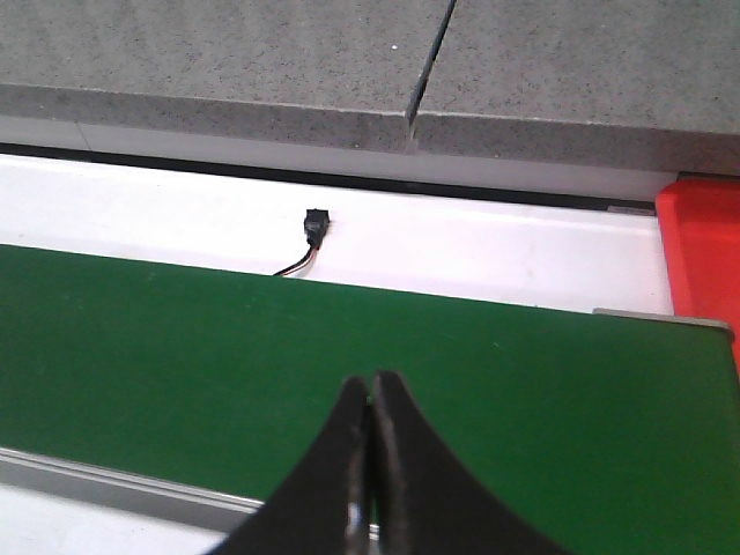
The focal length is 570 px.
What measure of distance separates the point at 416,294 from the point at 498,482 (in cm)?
12.7

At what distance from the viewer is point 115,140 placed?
1.972ft

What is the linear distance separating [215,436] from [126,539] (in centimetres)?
10.3

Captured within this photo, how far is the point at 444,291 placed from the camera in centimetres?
46.1

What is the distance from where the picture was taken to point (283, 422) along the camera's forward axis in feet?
1.054

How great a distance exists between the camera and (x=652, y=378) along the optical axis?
0.321m

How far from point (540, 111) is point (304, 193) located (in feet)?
0.754

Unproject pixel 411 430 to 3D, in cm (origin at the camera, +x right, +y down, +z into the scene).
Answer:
(0.7, 2.6, 8.8)

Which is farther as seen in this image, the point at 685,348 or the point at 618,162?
the point at 618,162

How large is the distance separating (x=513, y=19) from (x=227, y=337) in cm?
42.0

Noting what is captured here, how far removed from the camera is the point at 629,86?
1.532 ft

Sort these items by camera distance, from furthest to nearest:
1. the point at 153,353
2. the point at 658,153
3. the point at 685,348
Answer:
the point at 658,153 > the point at 153,353 > the point at 685,348

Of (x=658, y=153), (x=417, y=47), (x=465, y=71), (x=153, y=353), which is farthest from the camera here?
(x=417, y=47)

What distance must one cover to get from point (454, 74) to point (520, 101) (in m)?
0.069

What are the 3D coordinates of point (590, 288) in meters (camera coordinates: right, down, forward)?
(0.176, 0.019, 0.450)

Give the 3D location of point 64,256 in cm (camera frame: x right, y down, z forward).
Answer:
(-22.6, -0.6, 42.9)

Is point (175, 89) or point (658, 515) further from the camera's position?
point (175, 89)

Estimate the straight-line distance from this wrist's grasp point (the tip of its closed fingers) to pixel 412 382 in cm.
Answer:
21.9

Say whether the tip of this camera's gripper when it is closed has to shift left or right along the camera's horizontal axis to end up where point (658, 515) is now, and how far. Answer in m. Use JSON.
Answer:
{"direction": "right", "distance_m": 0.136}

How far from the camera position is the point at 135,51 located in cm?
58.1

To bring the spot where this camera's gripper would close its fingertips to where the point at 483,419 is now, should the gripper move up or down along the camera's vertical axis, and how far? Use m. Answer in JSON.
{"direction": "down", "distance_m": 0.053}

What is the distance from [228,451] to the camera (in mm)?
313

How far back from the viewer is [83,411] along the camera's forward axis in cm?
33.7

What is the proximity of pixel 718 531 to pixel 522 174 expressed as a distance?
0.315m

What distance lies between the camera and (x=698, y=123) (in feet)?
1.401

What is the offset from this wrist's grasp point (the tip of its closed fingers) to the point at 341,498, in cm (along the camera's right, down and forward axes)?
(-0.6, -0.3, -4.6)

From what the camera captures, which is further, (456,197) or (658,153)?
(456,197)
